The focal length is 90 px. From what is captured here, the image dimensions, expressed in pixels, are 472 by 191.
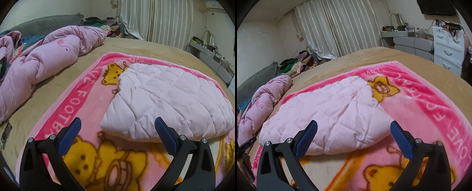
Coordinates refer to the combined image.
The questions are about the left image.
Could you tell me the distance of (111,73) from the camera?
1.433 feet

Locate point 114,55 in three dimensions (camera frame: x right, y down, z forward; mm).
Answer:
(-23, -260, 587)

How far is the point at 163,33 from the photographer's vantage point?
186.7 centimetres

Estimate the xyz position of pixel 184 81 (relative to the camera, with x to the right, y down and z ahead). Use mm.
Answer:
(206, -39, 221)

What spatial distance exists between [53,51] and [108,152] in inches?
21.42

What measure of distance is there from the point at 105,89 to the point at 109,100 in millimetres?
68

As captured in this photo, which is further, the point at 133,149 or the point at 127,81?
the point at 127,81

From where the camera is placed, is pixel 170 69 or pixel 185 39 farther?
pixel 185 39

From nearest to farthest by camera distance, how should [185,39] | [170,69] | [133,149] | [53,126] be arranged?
[133,149]
[53,126]
[170,69]
[185,39]

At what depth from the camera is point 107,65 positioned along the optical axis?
0.441 meters

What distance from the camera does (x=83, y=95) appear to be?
336 millimetres

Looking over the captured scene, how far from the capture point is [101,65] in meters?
0.490

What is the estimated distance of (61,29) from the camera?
472 mm

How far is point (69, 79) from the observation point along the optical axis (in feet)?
1.382

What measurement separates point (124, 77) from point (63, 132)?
0.721 ft

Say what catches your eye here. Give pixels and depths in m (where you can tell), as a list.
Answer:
- phone (6, 132)
- crumpled pink duvet (44, 58): 0.339 m
- pink cartoon-bear blanket (82, 106): 0.296 m
- pale pink quilted garment (169, 100): 0.177 m

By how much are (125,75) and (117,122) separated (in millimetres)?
159

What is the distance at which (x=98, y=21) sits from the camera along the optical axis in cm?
128.8
